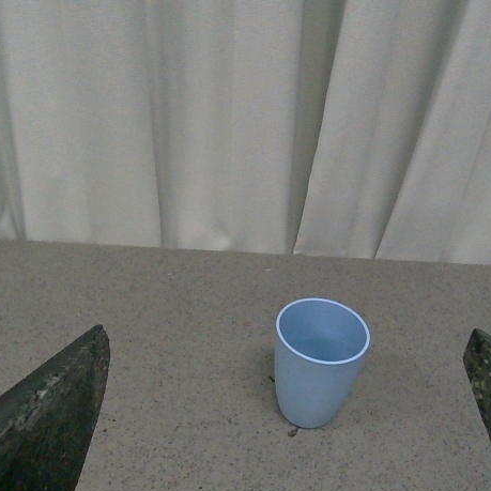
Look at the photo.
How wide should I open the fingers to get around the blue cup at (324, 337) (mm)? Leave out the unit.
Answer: 73
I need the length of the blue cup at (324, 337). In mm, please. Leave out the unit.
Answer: 114
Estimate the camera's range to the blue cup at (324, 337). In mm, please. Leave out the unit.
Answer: 409
